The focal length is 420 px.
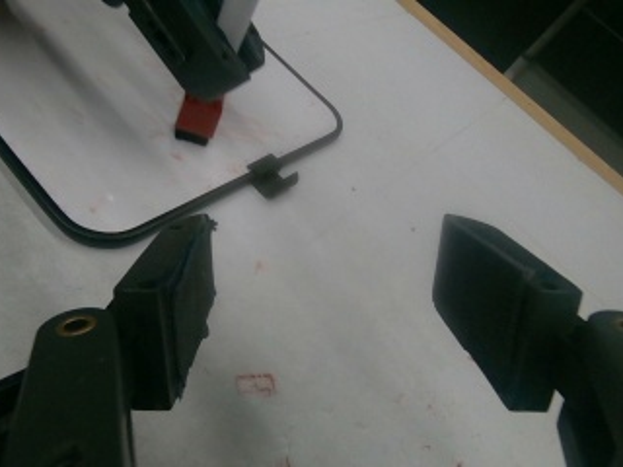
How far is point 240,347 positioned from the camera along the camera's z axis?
5.69 inches

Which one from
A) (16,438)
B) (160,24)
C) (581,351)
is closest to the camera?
(16,438)

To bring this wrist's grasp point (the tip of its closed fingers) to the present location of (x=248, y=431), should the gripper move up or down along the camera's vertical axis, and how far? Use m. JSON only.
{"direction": "down", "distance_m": 0.055}

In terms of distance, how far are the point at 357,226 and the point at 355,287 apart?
34mm

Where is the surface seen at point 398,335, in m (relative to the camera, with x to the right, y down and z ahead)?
(0.036, 0.042, 0.178)

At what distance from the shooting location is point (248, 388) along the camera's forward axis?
0.138 m

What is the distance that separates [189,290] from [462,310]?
0.058 m

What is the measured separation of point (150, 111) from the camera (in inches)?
7.27

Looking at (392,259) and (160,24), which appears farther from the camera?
(392,259)

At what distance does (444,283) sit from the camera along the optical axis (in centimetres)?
10.0

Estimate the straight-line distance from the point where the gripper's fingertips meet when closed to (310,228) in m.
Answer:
0.078

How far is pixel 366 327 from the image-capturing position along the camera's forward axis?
6.80 inches

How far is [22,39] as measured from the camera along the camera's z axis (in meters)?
0.176

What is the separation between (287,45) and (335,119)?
0.068m

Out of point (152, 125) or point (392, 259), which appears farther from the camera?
point (392, 259)

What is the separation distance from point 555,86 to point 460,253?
65.11 inches

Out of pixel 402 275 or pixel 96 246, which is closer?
pixel 96 246

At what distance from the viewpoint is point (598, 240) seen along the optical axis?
302 millimetres

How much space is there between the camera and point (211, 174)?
0.180 m

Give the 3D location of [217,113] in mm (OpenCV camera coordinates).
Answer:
(-40, -50, 176)

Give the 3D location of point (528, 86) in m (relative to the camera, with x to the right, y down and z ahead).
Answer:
(0.755, -0.512, 1.502)

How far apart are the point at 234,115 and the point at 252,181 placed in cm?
4.1

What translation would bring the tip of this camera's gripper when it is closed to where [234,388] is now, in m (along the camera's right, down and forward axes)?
(-0.028, 0.044, 0.023)

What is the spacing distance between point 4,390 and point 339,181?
17.5 cm

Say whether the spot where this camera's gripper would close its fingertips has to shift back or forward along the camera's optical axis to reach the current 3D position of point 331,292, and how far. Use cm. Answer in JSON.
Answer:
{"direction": "forward", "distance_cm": 6.2}

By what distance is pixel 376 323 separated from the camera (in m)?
0.176

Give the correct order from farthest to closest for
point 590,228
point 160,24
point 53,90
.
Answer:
point 590,228
point 53,90
point 160,24
